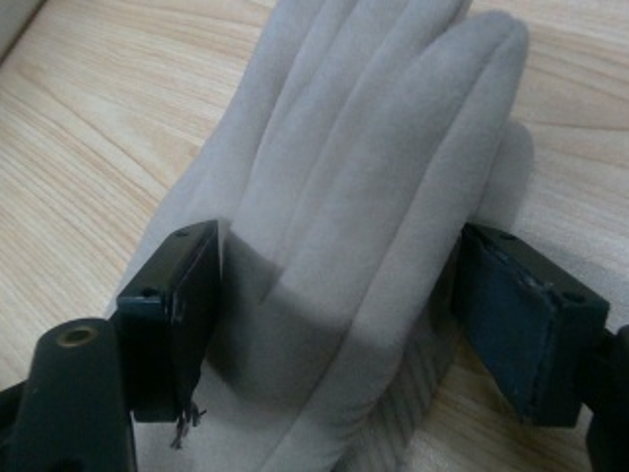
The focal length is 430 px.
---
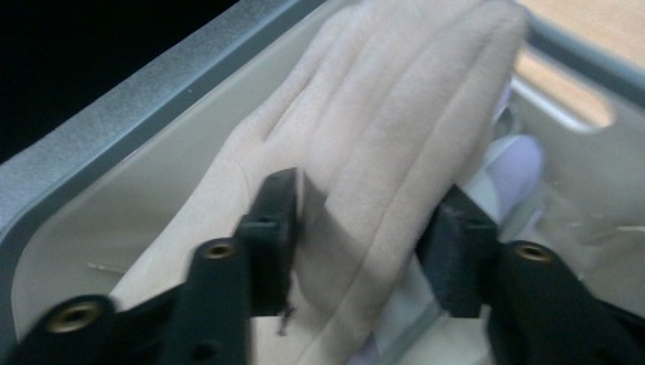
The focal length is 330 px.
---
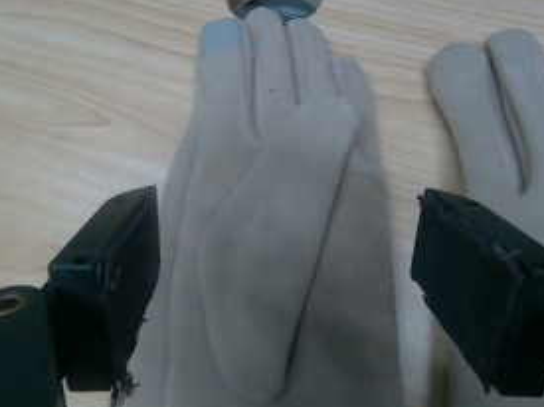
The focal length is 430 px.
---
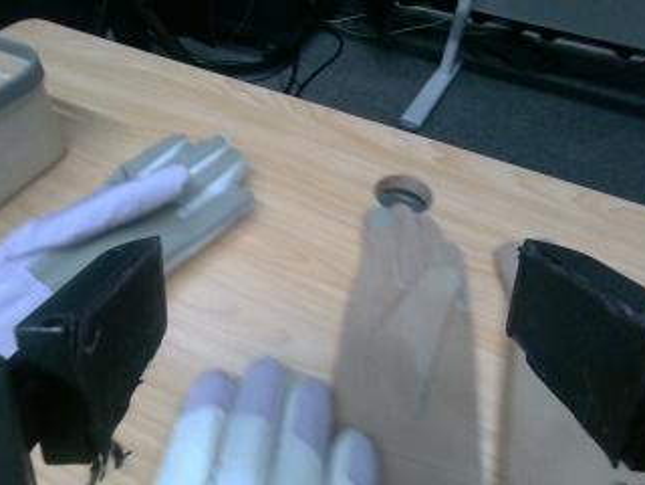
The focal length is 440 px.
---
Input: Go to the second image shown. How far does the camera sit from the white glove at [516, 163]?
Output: Roughly 0.128 metres.
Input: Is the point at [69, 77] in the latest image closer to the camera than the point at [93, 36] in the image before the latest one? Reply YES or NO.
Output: NO.
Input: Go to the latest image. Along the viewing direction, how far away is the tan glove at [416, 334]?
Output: Roughly 0.282 metres.
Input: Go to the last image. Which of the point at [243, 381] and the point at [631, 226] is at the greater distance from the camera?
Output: The point at [631, 226].
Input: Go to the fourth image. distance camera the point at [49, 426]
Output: Roughly 0.063 metres.
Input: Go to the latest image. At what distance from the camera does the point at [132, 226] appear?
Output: Roughly 0.308 metres.
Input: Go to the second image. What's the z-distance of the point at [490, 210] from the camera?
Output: Roughly 0.121 metres.
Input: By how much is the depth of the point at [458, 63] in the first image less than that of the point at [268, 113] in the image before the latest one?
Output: 0.085 metres.
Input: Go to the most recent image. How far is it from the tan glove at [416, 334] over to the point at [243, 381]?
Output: Roughly 0.113 metres.
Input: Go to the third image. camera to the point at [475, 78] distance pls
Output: Roughly 0.180 metres.
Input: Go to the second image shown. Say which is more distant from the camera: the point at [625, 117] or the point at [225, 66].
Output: The point at [225, 66].
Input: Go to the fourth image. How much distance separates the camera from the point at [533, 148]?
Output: Roughly 1.320 metres.
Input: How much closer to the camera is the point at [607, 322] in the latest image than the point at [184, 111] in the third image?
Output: 0.121 metres.
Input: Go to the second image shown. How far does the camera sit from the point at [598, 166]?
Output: Roughly 0.146 metres.
